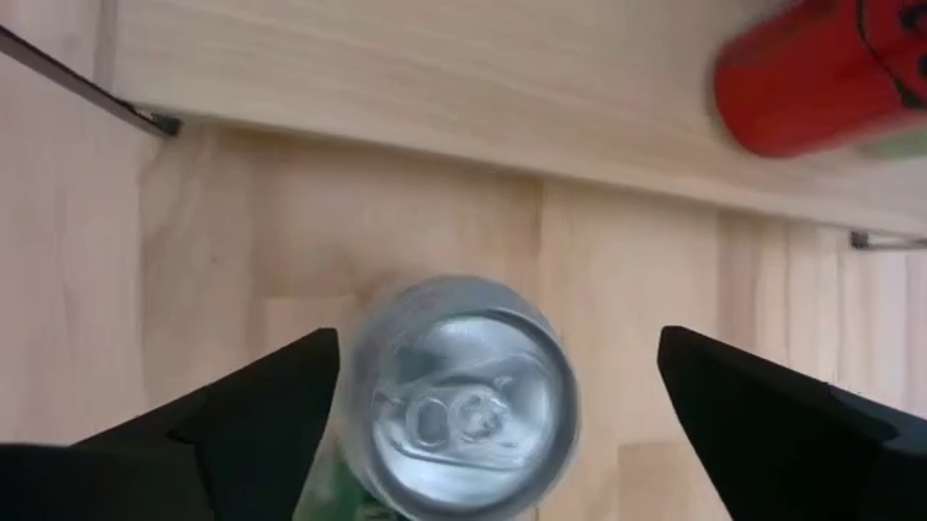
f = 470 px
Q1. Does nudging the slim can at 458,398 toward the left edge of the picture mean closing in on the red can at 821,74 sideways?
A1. no

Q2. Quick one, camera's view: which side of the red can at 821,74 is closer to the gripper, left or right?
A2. left

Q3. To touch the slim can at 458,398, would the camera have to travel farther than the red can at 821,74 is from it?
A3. no

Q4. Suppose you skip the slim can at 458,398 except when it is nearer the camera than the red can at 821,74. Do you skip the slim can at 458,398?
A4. no

